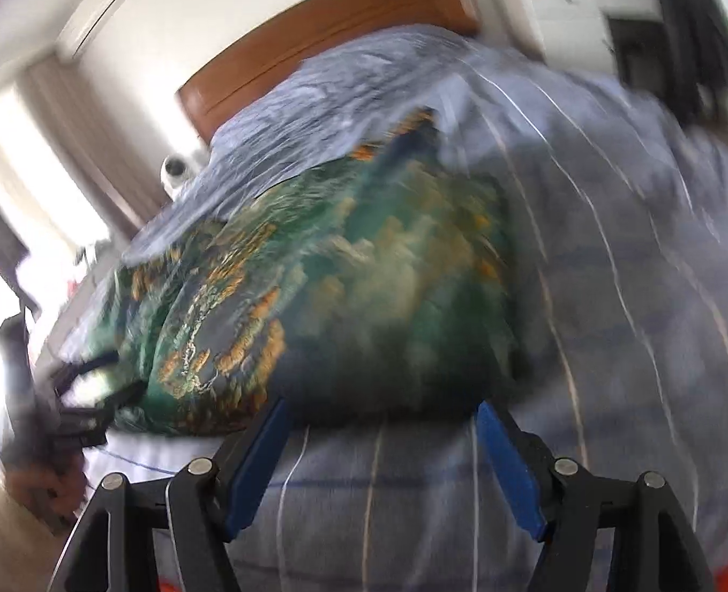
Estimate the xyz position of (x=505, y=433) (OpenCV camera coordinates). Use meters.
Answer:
(0.040, 0.039, 0.083)

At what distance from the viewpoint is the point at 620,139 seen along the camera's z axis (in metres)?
0.210

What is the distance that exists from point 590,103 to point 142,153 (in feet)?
9.559

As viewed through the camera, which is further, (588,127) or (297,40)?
(297,40)

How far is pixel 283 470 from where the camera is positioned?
167 millimetres

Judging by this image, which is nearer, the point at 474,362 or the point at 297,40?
the point at 474,362

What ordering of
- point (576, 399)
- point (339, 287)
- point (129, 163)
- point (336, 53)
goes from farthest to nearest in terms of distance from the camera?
point (129, 163)
point (336, 53)
point (339, 287)
point (576, 399)

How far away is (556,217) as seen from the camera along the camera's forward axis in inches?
7.63

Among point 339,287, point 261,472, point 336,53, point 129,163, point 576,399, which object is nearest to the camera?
point 261,472

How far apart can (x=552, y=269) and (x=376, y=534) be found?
0.169 metres

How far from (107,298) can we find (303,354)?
0.440 metres

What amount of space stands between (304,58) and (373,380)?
195.6cm

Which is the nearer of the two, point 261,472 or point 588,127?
point 261,472

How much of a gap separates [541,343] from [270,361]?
5.57 inches

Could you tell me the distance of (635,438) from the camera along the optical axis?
0.087m

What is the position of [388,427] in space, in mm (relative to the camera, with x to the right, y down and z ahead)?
(12, 67, 158)

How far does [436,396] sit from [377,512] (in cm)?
6.3

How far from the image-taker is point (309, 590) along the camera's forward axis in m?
0.109

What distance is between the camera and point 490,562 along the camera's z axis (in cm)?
9.0

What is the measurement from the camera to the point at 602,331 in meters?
0.129

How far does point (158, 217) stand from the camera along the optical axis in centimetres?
109.4

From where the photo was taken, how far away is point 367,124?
59.4 cm

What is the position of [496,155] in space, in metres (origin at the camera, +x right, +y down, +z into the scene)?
(0.137, -0.149, 0.305)
